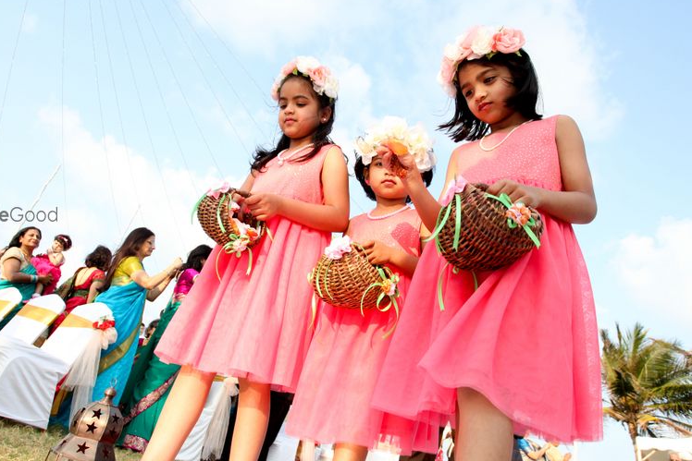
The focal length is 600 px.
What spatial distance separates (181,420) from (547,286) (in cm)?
147

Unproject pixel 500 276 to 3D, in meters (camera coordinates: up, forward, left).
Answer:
(-0.14, 1.87, -0.47)

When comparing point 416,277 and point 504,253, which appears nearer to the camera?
point 504,253

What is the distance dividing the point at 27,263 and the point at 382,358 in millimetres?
6271

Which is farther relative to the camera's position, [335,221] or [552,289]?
[335,221]

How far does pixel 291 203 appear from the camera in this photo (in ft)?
8.52

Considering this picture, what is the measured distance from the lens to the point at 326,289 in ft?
7.90

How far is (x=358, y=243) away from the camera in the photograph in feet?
8.25

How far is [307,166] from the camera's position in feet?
9.24

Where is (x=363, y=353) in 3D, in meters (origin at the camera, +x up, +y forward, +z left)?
(-0.51, 2.49, -0.07)

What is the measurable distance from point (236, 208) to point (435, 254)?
867 mm

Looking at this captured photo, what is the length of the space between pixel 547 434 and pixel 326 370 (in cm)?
99

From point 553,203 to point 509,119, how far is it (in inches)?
22.2

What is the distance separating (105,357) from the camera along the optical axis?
6381mm

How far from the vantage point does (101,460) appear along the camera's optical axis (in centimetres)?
256

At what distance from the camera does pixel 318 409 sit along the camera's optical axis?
7.67ft

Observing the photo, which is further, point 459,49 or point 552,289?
point 459,49

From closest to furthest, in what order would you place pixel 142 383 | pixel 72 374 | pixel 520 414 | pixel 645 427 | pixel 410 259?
pixel 520 414, pixel 410 259, pixel 72 374, pixel 142 383, pixel 645 427

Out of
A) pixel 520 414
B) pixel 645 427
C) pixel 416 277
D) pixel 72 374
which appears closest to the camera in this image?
pixel 520 414

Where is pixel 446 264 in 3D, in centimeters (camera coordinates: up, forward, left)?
(-12, 211, -35)

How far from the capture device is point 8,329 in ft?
20.1

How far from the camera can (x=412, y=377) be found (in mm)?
2012

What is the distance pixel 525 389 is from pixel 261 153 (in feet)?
6.26
